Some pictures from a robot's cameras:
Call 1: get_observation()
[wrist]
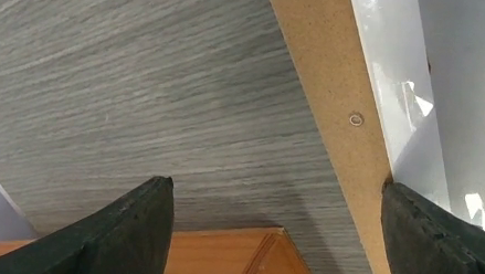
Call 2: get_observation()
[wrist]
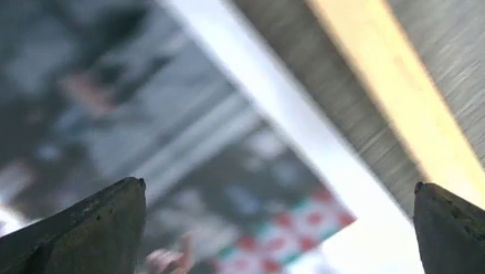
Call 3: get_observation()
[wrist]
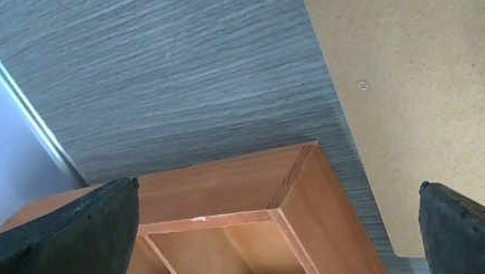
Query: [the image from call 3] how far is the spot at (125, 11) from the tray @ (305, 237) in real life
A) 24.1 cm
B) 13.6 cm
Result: B
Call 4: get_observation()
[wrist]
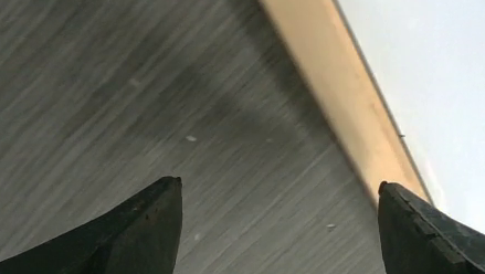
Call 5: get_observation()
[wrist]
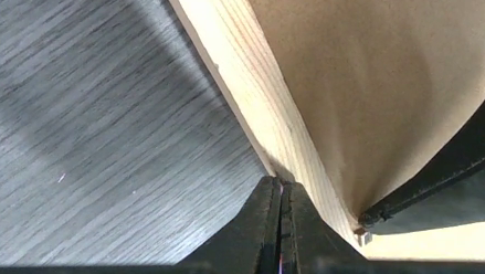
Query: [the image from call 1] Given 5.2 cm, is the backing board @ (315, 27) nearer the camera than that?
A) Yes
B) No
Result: B
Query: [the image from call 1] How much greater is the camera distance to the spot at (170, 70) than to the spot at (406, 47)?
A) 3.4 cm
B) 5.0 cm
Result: B
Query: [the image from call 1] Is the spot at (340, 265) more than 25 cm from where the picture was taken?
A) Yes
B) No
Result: B
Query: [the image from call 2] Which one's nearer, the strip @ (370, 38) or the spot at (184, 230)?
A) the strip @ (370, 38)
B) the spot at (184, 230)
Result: A
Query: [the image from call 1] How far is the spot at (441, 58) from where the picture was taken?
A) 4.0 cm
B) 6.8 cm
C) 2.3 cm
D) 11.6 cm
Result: D
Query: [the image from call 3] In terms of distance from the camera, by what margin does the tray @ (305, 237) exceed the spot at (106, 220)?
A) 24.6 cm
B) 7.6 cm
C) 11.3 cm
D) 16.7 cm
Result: B
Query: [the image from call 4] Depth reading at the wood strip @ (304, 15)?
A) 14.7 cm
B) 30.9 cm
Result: A
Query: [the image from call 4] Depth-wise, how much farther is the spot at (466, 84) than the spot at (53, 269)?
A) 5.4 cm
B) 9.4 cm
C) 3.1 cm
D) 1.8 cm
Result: B
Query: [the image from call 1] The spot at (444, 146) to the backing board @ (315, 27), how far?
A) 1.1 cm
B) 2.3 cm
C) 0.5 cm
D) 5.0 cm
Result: D
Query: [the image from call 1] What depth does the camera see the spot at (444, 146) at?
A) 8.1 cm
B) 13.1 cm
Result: B
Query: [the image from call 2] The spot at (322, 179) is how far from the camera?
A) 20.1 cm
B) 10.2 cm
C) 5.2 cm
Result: A
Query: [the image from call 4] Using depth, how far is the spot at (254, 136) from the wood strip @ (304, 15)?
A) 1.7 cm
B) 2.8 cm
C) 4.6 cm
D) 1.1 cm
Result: C
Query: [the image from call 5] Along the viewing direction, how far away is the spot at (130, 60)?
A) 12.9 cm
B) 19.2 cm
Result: A
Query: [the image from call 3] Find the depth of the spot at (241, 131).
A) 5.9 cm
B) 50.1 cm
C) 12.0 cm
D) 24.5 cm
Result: D
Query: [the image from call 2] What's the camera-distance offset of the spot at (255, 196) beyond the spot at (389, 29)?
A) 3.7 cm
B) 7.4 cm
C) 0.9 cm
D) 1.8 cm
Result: A
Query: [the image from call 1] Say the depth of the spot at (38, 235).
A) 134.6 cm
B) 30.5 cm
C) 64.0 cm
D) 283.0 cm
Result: B
